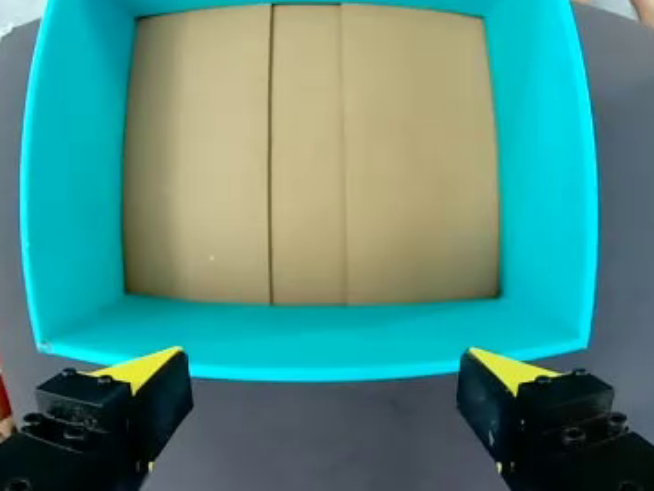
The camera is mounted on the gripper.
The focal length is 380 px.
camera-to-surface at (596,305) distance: 350mm
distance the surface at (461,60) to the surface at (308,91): 149mm
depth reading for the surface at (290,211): 329mm
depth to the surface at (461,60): 317mm
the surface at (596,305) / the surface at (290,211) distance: 349mm
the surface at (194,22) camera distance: 308mm
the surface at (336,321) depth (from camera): 291mm
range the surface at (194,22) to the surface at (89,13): 109mm
